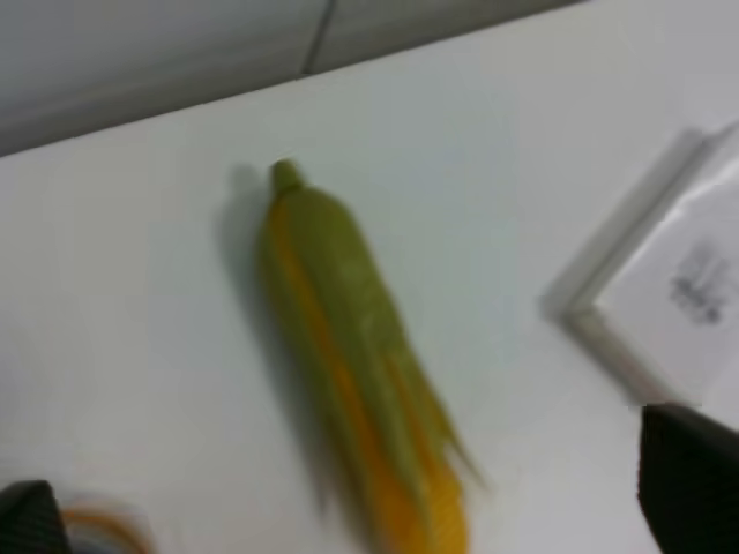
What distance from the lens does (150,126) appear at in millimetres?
332

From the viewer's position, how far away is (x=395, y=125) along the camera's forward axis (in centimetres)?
37.4

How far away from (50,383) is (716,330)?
0.341m

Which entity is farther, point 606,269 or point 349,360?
point 606,269

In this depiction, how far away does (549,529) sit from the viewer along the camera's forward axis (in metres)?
0.350

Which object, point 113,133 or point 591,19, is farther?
point 591,19

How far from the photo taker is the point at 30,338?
29.9 cm

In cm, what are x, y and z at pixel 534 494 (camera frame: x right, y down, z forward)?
(8.2, 11.1, 35.2)

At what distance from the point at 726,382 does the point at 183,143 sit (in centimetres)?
32.4

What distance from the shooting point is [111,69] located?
344 mm

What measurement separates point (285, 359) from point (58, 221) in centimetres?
11.8

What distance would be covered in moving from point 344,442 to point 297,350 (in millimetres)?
47

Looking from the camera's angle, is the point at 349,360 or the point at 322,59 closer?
the point at 349,360

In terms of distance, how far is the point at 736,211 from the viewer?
0.417 metres

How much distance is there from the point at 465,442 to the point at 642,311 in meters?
0.122

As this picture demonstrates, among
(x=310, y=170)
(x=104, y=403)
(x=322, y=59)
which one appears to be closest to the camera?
(x=104, y=403)

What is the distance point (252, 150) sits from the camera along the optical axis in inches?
13.66

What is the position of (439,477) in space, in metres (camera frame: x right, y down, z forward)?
(0.031, 0.090, 0.311)

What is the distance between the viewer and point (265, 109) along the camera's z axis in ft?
1.160

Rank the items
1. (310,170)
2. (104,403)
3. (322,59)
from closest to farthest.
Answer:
(104,403) < (310,170) < (322,59)

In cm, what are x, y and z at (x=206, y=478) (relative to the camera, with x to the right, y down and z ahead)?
(-7.1, 9.0, 30.8)

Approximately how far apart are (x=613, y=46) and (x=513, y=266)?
6.37 inches

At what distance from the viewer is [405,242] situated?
0.361 metres
